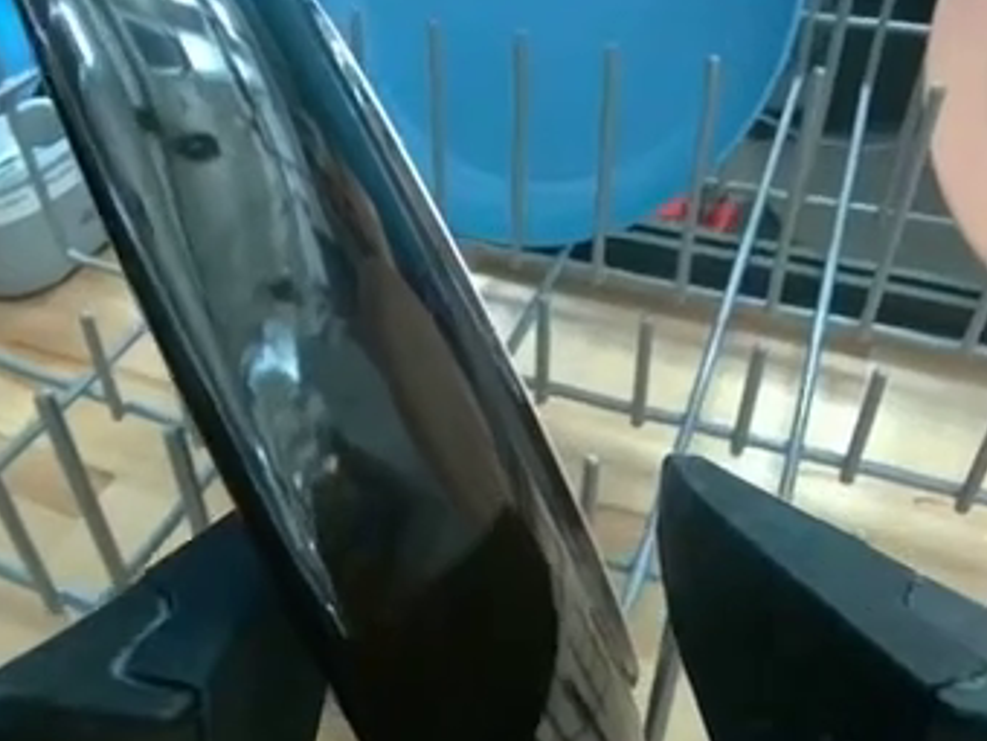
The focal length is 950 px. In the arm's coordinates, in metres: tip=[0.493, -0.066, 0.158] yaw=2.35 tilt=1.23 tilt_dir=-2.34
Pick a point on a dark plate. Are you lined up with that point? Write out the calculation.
Dark plate: at (303, 373)
Where the gripper would land if lowered vertically: (533, 499)
Error right in the picture ≈ -0.019 m
Error up in the picture ≈ -0.015 m (measured parallel to the ground, though from here the point appears above the landing spot)
Picture right, in the arm's axes = (cos(yaw), sin(yaw)) = (cos(2.35), sin(2.35)) = (-0.703, 0.711)
Picture up, in the arm's axes = (-sin(yaw), cos(yaw)) = (-0.711, -0.703)
Move = error right · picture right + error up · picture up = -0.019 · (-0.703, 0.711) + (-0.015) · (-0.711, -0.703) = (0.024, -0.003) m
Target = tip + move = (0.493, -0.066) + (0.024, -0.003) = (0.517, -0.069) m
Length of the move = √(0.024² + (-0.003)²) = 0.024 m
Lined up (within 0.02 m)? 0.024 ≥ 0.02, so no
